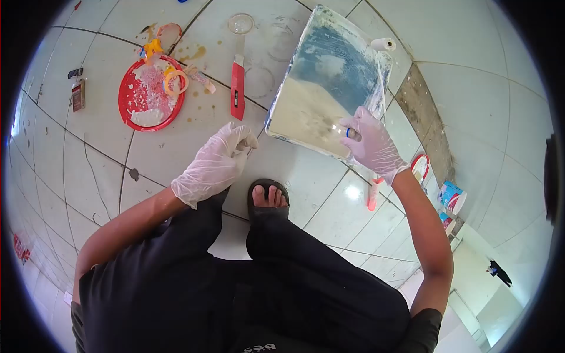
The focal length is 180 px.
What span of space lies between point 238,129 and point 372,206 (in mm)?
592

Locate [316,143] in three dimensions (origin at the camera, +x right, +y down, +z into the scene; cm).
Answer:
(8.6, -9.2, 44.7)

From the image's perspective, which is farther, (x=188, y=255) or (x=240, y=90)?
(x=240, y=90)

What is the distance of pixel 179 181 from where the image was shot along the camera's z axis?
0.222m

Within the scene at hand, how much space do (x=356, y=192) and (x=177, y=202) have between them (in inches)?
22.88

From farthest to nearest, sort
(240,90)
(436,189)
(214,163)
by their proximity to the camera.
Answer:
(436,189)
(240,90)
(214,163)

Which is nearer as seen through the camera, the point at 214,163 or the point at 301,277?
the point at 214,163

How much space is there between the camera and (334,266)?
29.5cm

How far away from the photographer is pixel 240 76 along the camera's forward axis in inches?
13.43

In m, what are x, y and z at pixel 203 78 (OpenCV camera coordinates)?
(-0.179, -0.231, 0.336)

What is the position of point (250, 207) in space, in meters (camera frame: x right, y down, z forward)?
(-0.087, 0.075, 0.490)

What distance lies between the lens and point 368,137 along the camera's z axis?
0.282 m

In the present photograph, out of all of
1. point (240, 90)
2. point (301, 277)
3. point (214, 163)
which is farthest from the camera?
point (240, 90)

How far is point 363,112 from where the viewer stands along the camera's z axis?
0.990 ft

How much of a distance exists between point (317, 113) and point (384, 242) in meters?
0.873

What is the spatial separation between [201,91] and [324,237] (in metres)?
0.647

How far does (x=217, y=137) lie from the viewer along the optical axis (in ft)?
0.836

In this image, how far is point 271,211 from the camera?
0.473 meters

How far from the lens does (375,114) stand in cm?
42.5

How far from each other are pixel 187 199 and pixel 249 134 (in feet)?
0.474

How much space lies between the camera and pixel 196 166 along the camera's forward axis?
9.17 inches

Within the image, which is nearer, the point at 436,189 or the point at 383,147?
the point at 383,147

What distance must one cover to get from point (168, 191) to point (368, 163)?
32.8 cm
